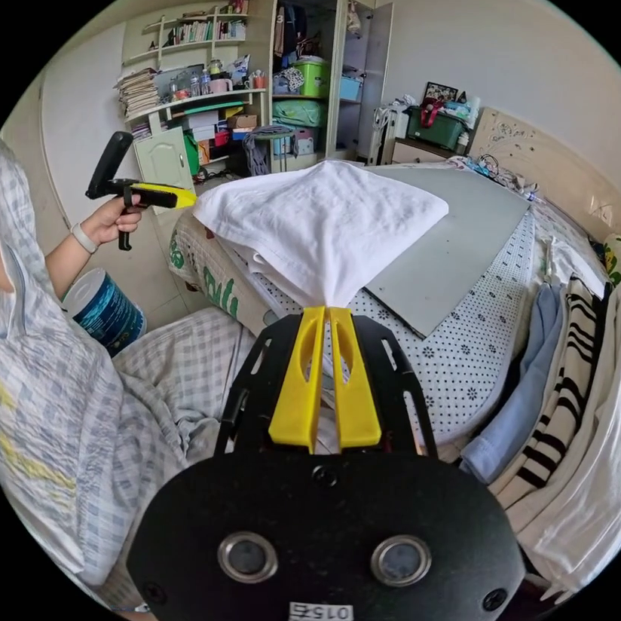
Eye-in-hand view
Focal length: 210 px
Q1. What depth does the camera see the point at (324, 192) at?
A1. Approximately 15.0 in.

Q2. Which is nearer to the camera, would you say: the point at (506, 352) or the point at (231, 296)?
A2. The nearer one is the point at (506, 352).

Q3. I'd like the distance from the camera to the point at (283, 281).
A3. 10.8 in.

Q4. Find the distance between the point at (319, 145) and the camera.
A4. 88.4 in from the camera.

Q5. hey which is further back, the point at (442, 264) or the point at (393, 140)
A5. Farther: the point at (393, 140)

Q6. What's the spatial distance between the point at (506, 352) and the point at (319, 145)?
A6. It's about 117.4 in.

